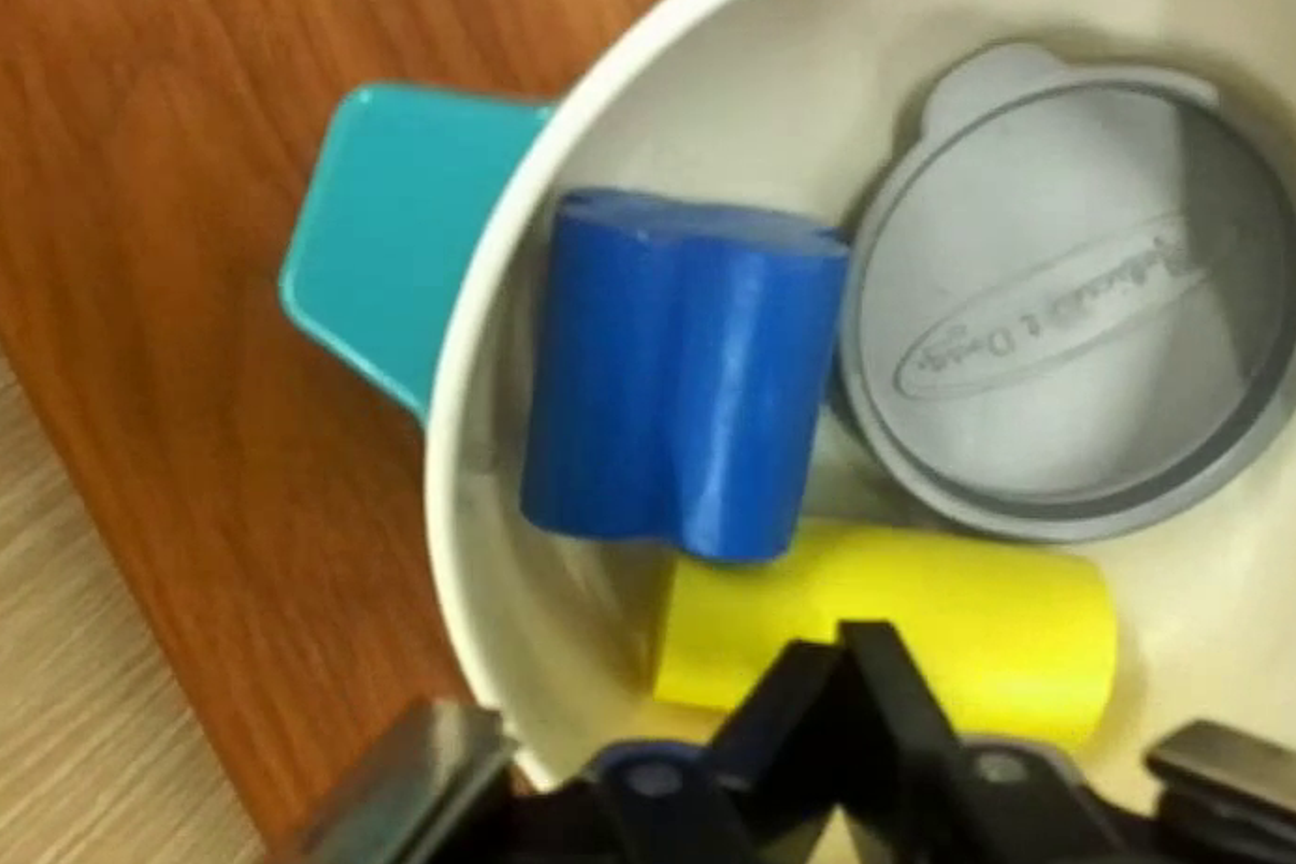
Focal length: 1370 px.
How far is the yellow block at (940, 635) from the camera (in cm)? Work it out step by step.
True size ≈ 6.3 cm
Endpoints: (661, 603), (1118, 656)
Size in pixels = √((1118 − 661)² + (656 − 603)²) = 460 px
Depth = focal length × true size / size in pixels = 1370 × 6.3 / 460 = 18.8 cm
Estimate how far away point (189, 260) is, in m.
0.204
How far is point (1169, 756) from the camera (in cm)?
12.7
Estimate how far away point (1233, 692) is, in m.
0.191
